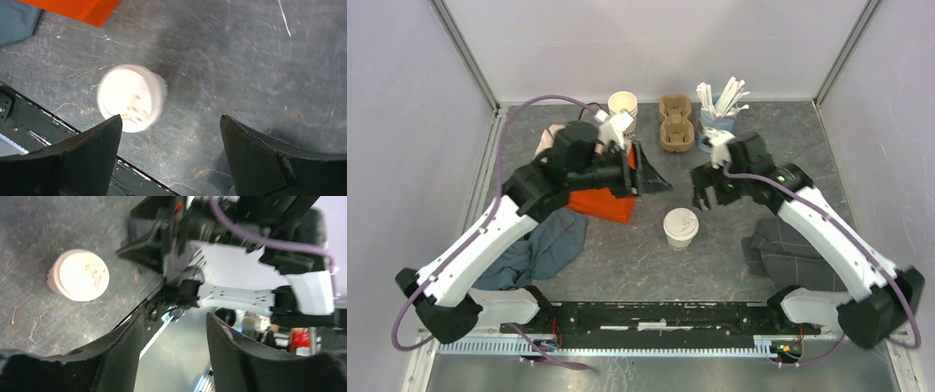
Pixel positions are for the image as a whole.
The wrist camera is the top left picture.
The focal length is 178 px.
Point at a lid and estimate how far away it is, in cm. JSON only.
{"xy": [130, 97], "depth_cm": 22.6}
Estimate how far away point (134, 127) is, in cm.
23.0
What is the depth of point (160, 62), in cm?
33.3
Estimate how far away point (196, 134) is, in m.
0.346
